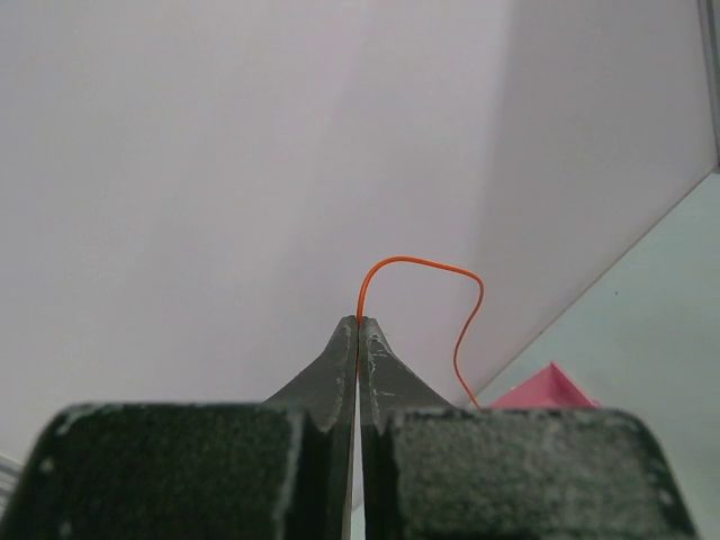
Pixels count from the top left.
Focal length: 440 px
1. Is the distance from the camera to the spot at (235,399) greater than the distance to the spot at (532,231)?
No.
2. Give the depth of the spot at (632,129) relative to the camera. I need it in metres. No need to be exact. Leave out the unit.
0.74
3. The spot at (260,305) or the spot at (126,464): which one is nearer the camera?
spot at (126,464)
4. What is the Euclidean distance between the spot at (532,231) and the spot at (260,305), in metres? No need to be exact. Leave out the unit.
0.46
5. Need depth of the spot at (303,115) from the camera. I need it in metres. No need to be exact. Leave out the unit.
0.52
